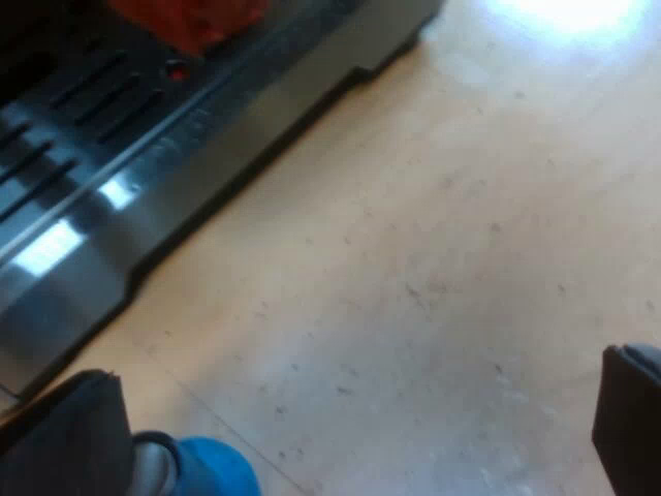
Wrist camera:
Question: What's the z-distance of the pale wooden table seen at <434, 258> from the camera?
Answer: about 11.2 in

Question: How far from the camera would you say pixel <309, 114> is?
Answer: about 12.9 in

Question: what's the real distance the espresso machine seen at <124, 186> to the blue tamper seen at <212, 470>
Answer: about 4.5 in

Question: what's the real distance the pale wooden table seen at <434, 258> to pixel <241, 394>
Answer: about 4.1 in

